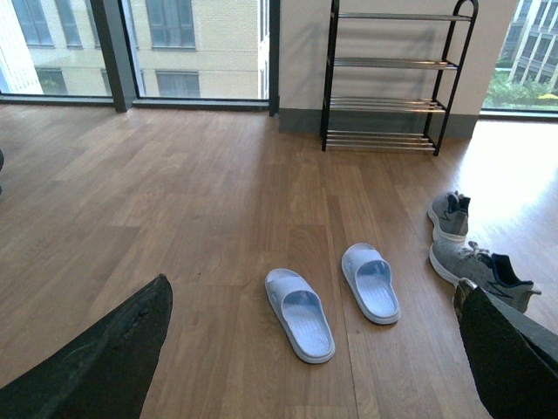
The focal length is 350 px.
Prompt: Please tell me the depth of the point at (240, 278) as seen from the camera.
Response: ~80.8 centimetres.

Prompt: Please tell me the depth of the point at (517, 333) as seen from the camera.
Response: ~7.5 centimetres.

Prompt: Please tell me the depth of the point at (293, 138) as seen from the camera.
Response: ~158.6 centimetres.

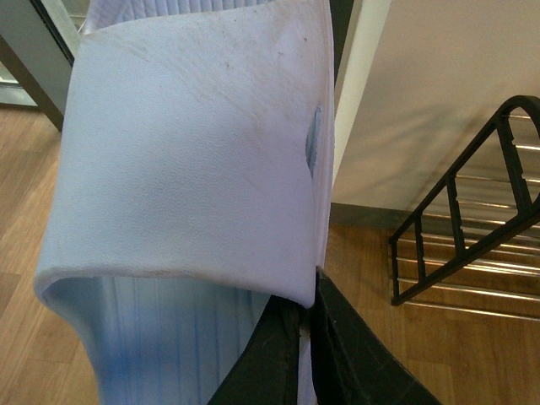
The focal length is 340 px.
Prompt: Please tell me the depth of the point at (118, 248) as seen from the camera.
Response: ~6.5 centimetres.

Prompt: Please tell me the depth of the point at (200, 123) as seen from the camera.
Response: ~7.3 centimetres.

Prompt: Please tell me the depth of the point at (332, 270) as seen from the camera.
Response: ~78.7 centimetres.

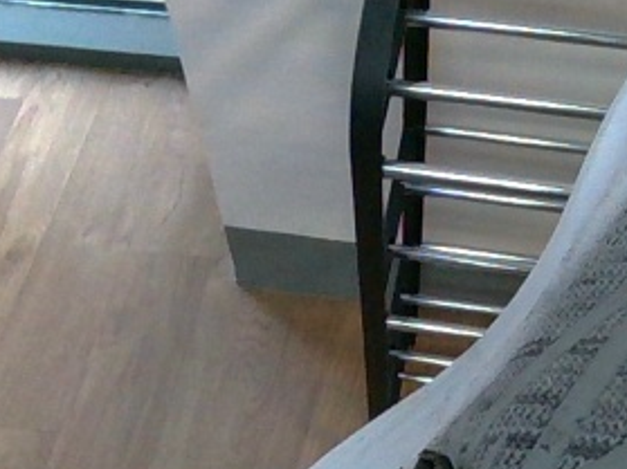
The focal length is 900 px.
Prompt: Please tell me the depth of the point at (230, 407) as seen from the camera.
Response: ~92.7 centimetres.

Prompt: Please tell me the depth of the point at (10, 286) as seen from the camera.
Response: ~104.3 centimetres.

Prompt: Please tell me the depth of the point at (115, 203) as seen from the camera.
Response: ~110.9 centimetres.

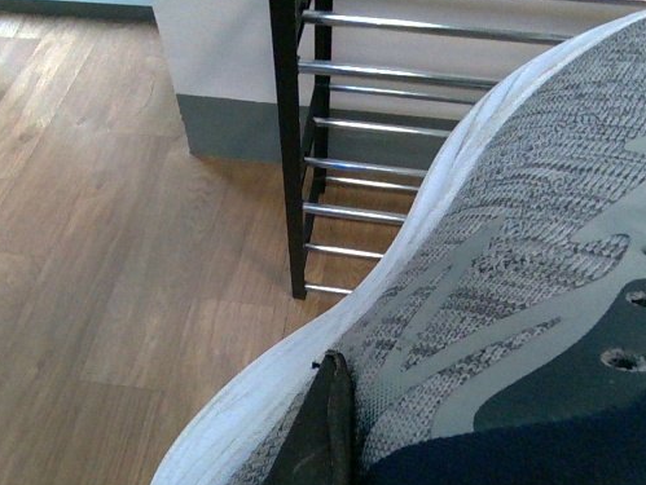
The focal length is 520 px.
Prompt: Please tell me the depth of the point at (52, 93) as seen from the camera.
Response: ~91.6 centimetres.

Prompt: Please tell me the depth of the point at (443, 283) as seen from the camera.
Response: ~9.7 centimetres.

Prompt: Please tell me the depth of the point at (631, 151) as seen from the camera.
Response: ~11.0 centimetres.

